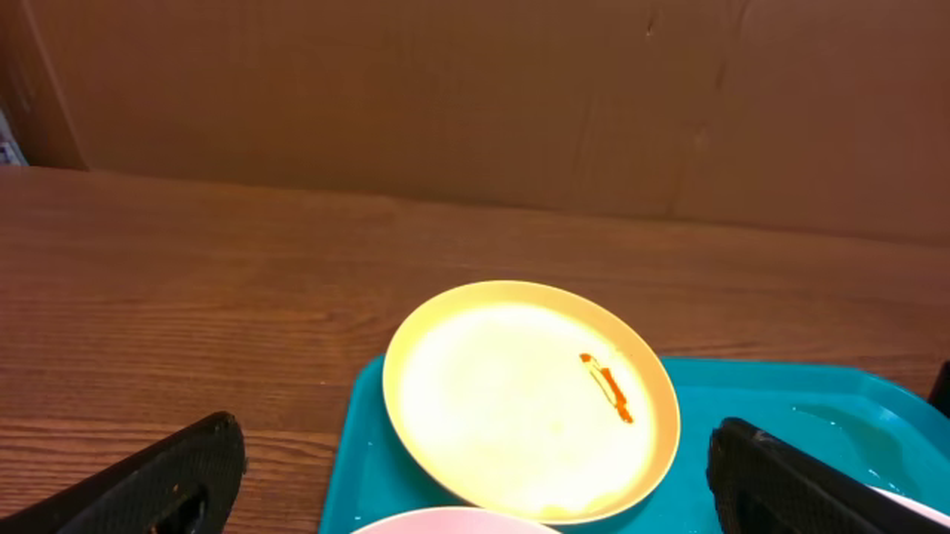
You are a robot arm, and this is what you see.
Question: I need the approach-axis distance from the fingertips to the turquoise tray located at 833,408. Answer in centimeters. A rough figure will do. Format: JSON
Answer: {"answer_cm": 20}

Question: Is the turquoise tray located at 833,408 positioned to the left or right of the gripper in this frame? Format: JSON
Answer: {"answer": "right"}

